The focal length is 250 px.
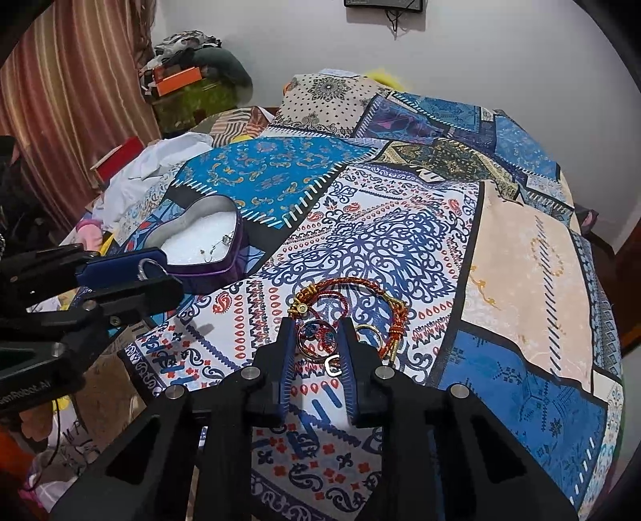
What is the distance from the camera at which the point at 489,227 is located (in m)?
0.178

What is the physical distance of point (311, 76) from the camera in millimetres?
512

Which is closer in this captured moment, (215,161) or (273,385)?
(273,385)

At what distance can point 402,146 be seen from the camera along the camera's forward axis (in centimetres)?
36.4

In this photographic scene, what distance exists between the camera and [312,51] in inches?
41.11

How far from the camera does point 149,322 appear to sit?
0.174 meters

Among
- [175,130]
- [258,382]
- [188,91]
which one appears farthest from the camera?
[175,130]

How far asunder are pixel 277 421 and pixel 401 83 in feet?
4.908

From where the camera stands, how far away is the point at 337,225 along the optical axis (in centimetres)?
23.2

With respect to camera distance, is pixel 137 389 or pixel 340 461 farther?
pixel 137 389

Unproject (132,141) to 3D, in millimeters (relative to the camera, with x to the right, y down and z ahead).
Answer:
(-872, -599, 849)

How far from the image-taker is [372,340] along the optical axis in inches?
4.92

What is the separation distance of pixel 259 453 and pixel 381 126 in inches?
24.20

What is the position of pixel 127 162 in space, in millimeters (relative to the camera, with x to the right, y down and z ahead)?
(-873, -487, 854)

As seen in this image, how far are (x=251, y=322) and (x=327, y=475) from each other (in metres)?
0.094

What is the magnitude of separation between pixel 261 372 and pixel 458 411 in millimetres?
65

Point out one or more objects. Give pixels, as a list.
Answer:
- bracelets (349, 309)

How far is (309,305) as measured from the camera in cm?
14.2
